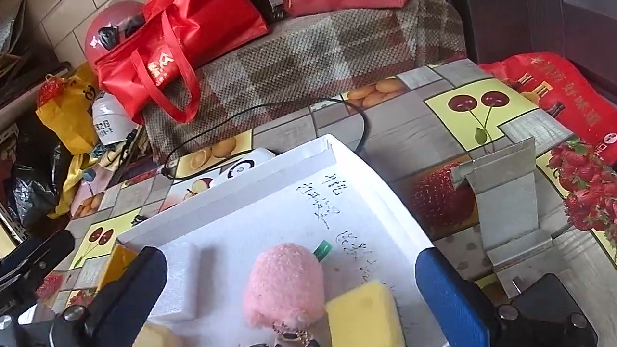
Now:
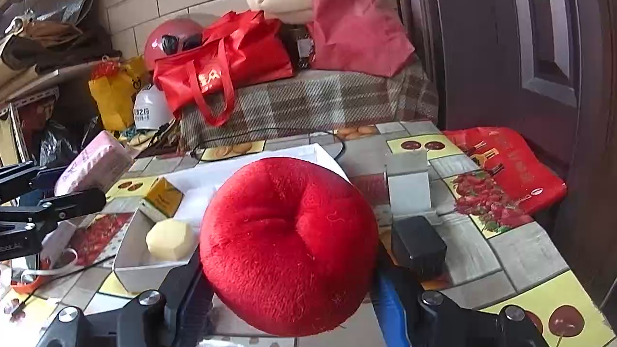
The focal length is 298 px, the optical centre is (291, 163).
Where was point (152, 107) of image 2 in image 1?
[111, 116]
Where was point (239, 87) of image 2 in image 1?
[202, 66]
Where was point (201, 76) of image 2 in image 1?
[151, 66]
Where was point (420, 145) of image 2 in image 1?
[475, 101]
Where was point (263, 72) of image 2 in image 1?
[229, 38]
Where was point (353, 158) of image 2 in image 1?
[385, 140]
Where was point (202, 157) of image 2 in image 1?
[176, 174]
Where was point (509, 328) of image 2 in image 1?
on the gripper
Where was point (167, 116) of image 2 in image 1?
[130, 123]
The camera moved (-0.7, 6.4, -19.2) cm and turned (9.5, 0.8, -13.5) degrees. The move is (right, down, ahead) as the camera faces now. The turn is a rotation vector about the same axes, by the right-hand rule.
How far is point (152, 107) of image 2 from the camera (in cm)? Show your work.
Match in image 1: (111, 116)
Lens distortion: too large to triangulate
Depth ~ 91.2 cm
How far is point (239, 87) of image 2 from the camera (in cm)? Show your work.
Match in image 1: (202, 66)
Lens distortion: too large to triangulate
Depth ~ 78.1 cm
